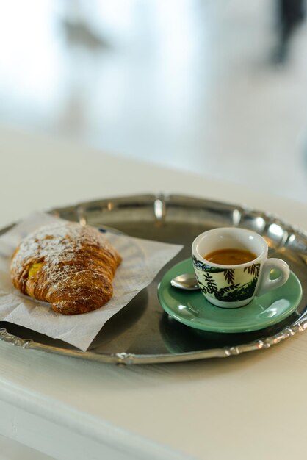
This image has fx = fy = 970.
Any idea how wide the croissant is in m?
approximately 0.088 m
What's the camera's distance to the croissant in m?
approximately 0.824 m
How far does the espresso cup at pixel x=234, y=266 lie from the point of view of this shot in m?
approximately 0.781 m
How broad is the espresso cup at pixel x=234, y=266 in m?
approximately 0.067 m
